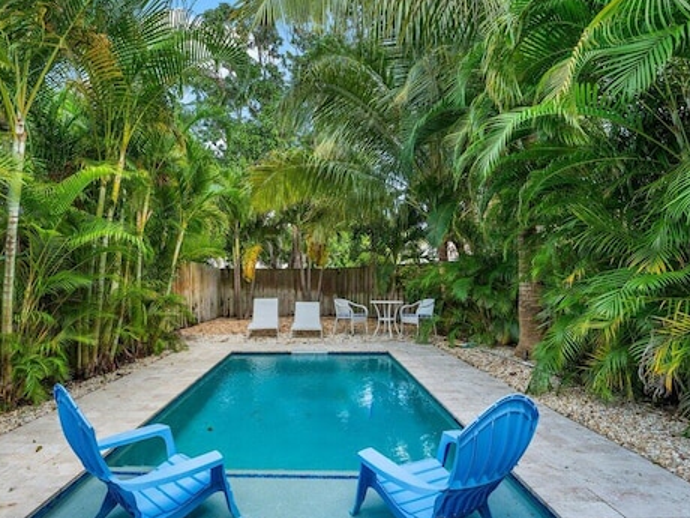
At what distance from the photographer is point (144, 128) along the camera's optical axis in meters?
5.83

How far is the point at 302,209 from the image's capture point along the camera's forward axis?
13022 millimetres

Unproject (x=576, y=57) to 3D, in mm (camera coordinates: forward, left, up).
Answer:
(2880, -1431, 1252)

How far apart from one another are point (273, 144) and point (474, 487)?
14904mm

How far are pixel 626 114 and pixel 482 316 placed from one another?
5316 mm

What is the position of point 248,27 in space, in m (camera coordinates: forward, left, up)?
(5.01, 1.12, 2.65)

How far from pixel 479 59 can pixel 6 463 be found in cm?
590

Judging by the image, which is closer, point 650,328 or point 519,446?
point 519,446

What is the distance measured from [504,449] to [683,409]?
2967mm

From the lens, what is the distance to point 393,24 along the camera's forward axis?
5711 millimetres

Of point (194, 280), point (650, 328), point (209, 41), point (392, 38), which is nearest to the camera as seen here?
point (650, 328)

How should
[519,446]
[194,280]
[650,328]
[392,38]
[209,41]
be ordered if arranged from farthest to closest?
1. [194,280]
2. [392,38]
3. [209,41]
4. [650,328]
5. [519,446]

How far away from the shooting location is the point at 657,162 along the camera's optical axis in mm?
4084

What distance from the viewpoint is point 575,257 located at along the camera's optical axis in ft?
17.0

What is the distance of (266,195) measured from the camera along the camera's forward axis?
8.98 meters

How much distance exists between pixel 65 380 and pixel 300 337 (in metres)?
5.65

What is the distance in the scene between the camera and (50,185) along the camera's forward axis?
4279mm

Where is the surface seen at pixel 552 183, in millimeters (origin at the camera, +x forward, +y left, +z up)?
(4622, -2068, 753)

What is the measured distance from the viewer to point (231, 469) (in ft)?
11.8

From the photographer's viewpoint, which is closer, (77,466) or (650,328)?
(77,466)

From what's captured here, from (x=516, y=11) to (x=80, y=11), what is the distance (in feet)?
13.0

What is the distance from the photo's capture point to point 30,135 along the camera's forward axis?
16.2 feet
